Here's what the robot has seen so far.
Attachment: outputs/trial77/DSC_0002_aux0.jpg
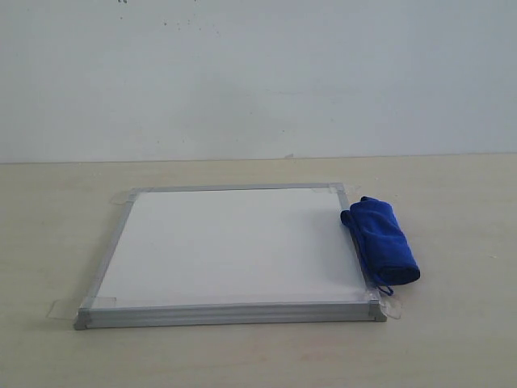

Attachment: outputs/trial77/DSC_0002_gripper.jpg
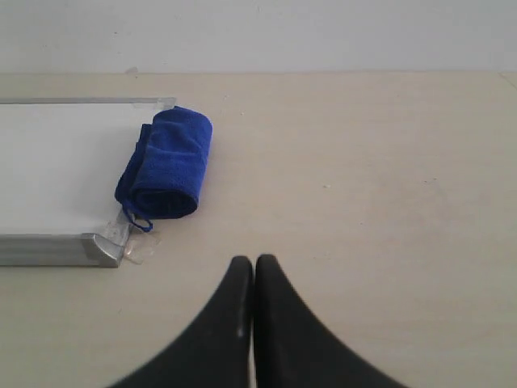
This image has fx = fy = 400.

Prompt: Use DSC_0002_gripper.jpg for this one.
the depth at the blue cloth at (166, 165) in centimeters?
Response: 38.1 cm.

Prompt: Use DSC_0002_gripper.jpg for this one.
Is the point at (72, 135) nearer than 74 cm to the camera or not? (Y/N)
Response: Y.

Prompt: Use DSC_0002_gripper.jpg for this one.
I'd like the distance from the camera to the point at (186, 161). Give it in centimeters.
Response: 39.3 cm.

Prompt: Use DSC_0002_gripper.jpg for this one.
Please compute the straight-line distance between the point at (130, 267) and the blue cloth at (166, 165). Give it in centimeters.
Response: 10.0 cm.

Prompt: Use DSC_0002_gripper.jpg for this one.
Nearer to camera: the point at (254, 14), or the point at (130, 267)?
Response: The point at (130, 267).

